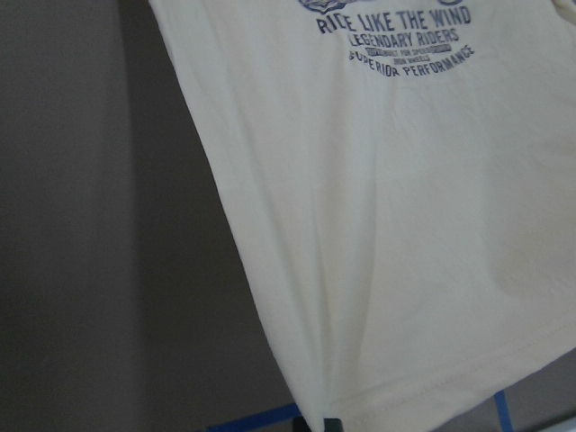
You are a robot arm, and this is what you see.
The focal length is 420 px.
In this image, the depth of pixel (265, 413) is roughly 29.5 cm.
The range from the camera to pixel (358, 85) is 28.9 cm.
A straight line from pixel (195, 411) to pixel (265, 413) would be 4.9 cm long.
Seen from the camera, pixel (212, 281) lies at a depth of 29.7 cm.
The segment joining pixel (127, 184) and pixel (228, 312) has a length of 11.5 cm.
The distance between the camera and pixel (64, 317) comes out to 27.4 cm.
The camera sees pixel (228, 312) at a depth of 29.8 cm.
The estimated distance from pixel (358, 85) to pixel (212, 281) is 17.0 cm.
